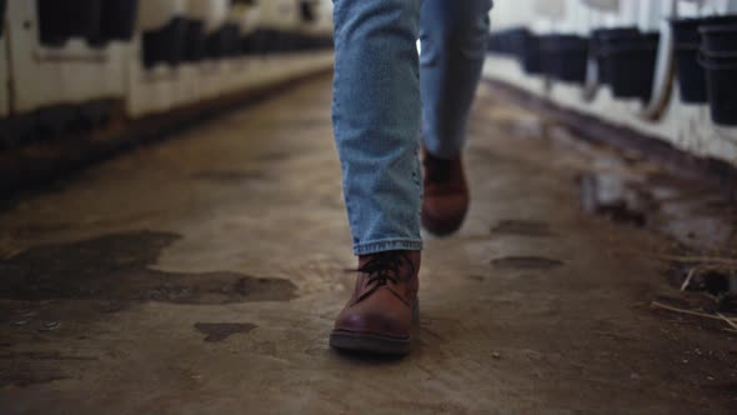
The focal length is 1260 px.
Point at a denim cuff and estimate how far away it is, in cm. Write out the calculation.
Pixel: (387, 246)
Endpoints: (354, 249), (421, 243)
Span in the image = sqrt((421 - 354)**2 + (249 - 243)**2) = 67 px
Physical span ~ 10.6 cm
Depth = focal length * physical span / span in the image = 1260 * 10.6 / 67 = 199.3 cm
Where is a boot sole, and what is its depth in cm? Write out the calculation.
Pixel: (374, 340)
Endpoints: (330, 345), (410, 336)
Span in the image = sqrt((410 - 330)**2 + (345 - 336)**2) = 81 px
Physical span ~ 12.2 cm
Depth = focal length * physical span / span in the image = 1260 * 12.2 / 81 = 189.8 cm
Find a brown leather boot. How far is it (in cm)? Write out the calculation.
Pixel: (380, 305)
Endpoints: (360, 350), (405, 251)
Span in the image = sqrt((405 - 360)**2 + (350 - 251)**2) = 109 px
Physical span ~ 16.7 cm
Depth = focal length * physical span / span in the image = 1260 * 16.7 / 109 = 193.0 cm
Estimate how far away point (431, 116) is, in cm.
260.7
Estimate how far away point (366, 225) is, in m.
1.963
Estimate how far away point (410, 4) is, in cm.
193.9
